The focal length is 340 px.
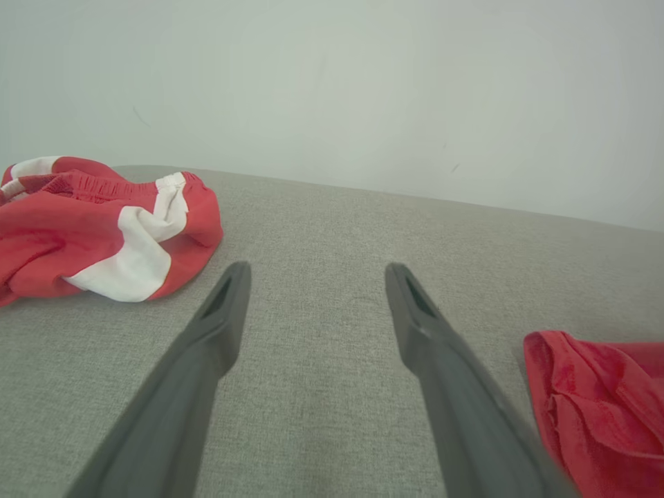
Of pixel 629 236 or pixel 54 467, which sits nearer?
pixel 54 467

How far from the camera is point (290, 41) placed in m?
0.531

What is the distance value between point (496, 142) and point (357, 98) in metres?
0.262

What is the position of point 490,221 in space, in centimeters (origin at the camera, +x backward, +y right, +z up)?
(-41.6, 19.0, 3.3)

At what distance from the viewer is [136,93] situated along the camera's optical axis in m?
0.562

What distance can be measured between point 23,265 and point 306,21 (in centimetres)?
51.0

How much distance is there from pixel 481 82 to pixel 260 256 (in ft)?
1.646

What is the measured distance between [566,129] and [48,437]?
0.780m

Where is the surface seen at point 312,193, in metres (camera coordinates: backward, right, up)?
(-0.421, -0.025, 0.070)

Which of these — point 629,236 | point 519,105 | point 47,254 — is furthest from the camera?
point 519,105

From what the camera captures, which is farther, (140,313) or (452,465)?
(140,313)

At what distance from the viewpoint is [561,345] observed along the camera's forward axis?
216 mm

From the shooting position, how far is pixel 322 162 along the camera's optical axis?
0.628 m

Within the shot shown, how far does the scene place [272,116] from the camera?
1.925 feet

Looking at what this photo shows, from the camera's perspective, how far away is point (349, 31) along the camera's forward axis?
52.8cm

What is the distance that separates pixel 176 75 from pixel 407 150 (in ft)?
1.377

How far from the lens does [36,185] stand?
0.912ft

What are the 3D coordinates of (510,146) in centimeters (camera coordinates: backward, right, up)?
(-62.1, 31.6, 18.3)

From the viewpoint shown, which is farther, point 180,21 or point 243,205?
point 180,21

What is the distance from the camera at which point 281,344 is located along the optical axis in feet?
0.701

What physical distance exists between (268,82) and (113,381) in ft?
1.712

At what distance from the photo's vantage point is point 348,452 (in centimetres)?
17.0

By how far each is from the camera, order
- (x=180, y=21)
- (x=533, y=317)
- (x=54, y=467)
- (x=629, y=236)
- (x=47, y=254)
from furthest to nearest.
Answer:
(x=180, y=21), (x=629, y=236), (x=533, y=317), (x=47, y=254), (x=54, y=467)
